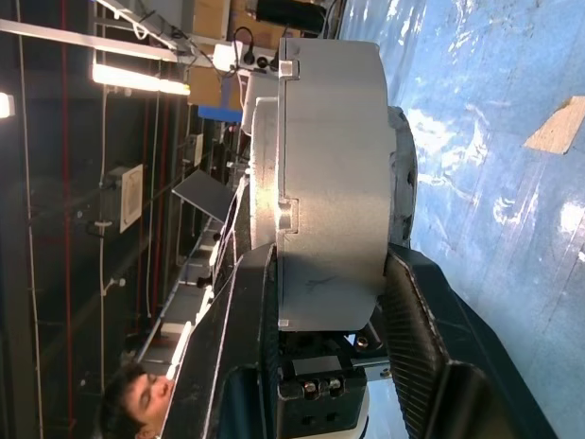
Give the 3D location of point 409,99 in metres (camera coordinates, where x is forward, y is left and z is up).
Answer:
(0.335, -0.105, 0.107)

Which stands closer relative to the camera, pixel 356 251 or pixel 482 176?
pixel 356 251

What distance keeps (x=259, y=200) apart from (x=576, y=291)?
0.409ft

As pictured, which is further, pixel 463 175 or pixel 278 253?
pixel 463 175

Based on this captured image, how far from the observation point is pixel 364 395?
0.482 feet

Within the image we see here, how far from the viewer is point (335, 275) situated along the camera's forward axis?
89 millimetres

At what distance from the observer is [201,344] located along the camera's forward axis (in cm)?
6.5

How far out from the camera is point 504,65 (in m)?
0.202

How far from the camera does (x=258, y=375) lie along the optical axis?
0.197 feet

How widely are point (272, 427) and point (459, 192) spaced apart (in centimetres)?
19.9

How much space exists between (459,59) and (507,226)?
13.2 cm

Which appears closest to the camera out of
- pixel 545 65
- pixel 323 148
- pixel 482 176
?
pixel 323 148

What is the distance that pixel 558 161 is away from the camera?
155 mm

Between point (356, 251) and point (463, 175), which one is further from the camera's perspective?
point (463, 175)

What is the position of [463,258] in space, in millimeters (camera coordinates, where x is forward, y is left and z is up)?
(213, -97, -22)

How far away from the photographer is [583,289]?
0.136 meters

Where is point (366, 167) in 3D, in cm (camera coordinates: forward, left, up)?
(8.5, -1.7, 1.2)

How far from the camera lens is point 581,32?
15.4cm

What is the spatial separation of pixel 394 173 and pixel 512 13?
17.3 centimetres

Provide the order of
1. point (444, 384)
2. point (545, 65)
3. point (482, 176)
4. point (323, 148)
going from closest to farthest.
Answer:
point (444, 384)
point (323, 148)
point (545, 65)
point (482, 176)

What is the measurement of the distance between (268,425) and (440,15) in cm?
32.3

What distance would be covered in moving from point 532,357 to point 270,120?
0.144 m

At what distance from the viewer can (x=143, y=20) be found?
662 millimetres
